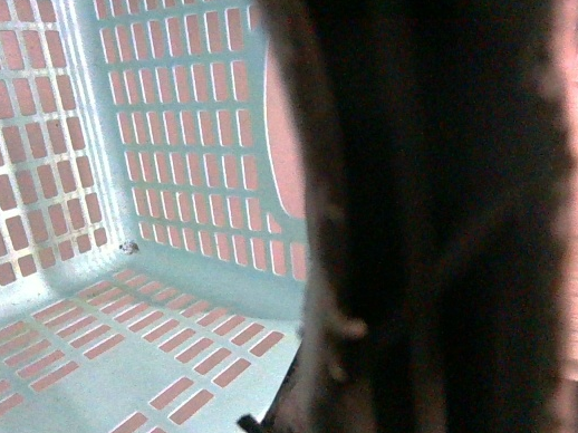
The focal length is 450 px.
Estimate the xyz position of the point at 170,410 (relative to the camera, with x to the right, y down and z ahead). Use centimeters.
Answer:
(-5.9, 9.6, 21.7)

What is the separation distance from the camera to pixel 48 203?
0.303 meters

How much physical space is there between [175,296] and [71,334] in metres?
0.068

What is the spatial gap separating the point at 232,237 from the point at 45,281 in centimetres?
13.4

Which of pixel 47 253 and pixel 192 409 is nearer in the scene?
pixel 192 409

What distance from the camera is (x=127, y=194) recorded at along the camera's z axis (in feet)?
1.081

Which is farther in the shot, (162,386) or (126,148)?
(126,148)

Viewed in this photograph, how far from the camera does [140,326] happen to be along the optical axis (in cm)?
28.0

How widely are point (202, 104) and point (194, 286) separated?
0.125 meters

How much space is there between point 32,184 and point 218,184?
12.1cm

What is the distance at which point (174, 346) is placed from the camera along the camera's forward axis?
0.859ft

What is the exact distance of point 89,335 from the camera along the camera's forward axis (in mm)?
273

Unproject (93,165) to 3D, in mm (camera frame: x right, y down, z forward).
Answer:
(-139, -36, 320)

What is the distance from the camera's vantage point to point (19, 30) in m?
0.274

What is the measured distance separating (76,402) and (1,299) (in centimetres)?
10.8

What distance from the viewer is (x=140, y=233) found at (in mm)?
337

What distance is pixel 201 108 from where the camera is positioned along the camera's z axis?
282 mm

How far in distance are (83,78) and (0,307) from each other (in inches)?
6.27

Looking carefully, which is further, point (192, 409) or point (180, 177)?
point (180, 177)

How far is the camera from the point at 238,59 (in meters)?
0.260

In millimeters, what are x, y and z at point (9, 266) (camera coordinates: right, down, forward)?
(-182, 32, 290)
